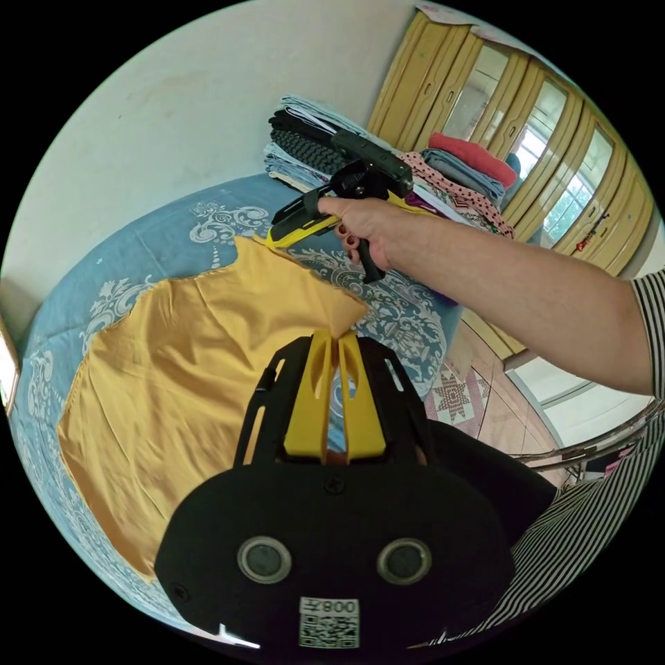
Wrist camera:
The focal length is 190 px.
**Question:** How far from pixel x=224, y=374 is pixel x=479, y=375?
[A] 156 cm [B] 323 cm
**Answer:** A

**Question:** How much further from the camera does pixel x=479, y=404 appear to be than pixel x=222, y=377?
[A] 137 cm [B] 81 cm [C] 234 cm
**Answer:** B

**Question:** Pixel x=496, y=420: less than 200 cm from camera?
[A] No [B] Yes
**Answer:** B

**Question:** Need depth of pixel x=373, y=486 from the camera.
[A] 2 cm [B] 5 cm [C] 3 cm
**Answer:** B

**Question:** Check whether pixel x=224, y=374 lies at a greater depth than pixel x=453, y=404.
[A] No [B] Yes
**Answer:** A

**Question:** At what distance from the camera does pixel x=479, y=375 appear?
[A] 120 cm [B] 269 cm [C] 403 cm [D] 179 cm
**Answer:** A

